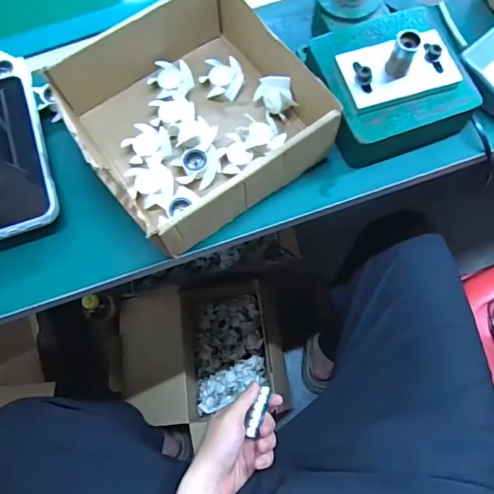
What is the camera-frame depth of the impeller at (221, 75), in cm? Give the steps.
Edge pixels: (198, 80), (244, 80)
Real size parallel to the image plane ≈ 4.8 cm
Size in the image = 244 - 198 = 46 px
Focal length ≈ 440 px
Distance from the camera = focal length * real size / size in the image = 440 * 4.8 / 46 = 45.9 cm
